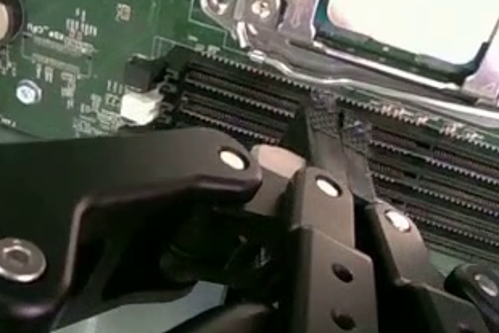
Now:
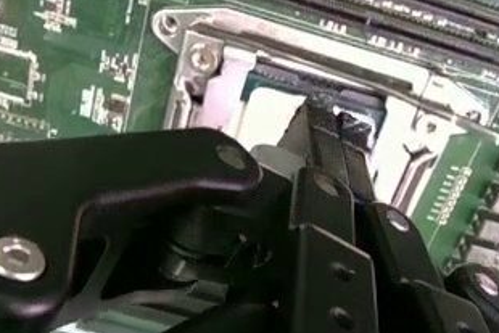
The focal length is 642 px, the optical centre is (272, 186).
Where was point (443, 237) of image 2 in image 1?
out of view
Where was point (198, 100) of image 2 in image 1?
out of view
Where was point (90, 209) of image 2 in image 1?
on the gripper
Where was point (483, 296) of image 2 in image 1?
on the gripper
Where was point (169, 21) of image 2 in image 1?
out of view
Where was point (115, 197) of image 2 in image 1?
on the gripper
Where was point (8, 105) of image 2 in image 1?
out of view
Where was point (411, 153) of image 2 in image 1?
out of view
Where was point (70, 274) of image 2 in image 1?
on the gripper
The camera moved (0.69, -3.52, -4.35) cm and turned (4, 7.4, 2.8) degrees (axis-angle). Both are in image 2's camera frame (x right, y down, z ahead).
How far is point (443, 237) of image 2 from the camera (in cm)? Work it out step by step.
Match in image 1: out of view, so can't triangulate
Depth ≈ 21.5 cm
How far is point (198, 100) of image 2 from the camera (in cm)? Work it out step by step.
Match in image 1: out of view, so can't triangulate
Depth ≈ 19.2 cm
